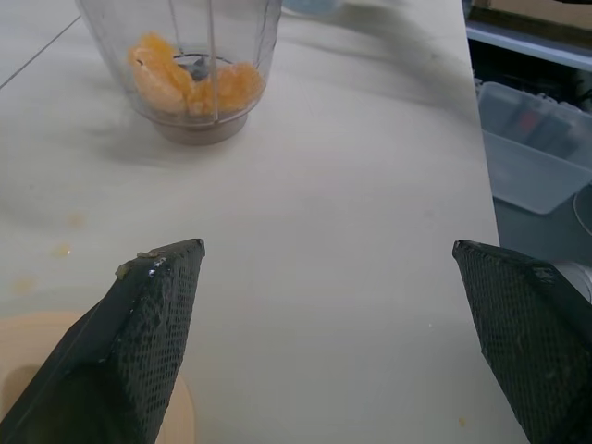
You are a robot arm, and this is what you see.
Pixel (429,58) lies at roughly 0.37 metres from the camera.
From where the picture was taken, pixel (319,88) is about 0.31 metres away.
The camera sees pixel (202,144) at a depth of 0.25 metres.
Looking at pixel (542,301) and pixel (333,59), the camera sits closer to pixel (542,301).
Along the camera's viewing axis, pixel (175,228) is 0.22 metres out.
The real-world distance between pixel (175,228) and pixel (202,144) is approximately 0.07 metres.
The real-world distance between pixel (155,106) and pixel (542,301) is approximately 0.21 metres.
